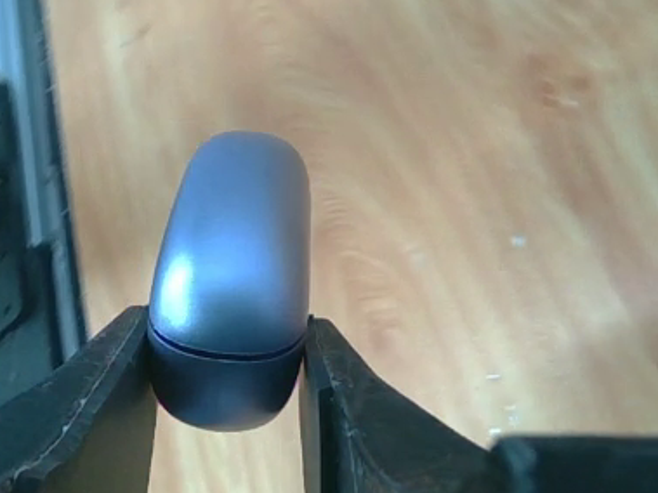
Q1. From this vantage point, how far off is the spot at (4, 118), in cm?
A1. 51.0

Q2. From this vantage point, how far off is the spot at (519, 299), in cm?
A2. 26.3

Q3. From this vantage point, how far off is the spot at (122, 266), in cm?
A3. 40.3

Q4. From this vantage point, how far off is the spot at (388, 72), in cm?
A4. 32.0

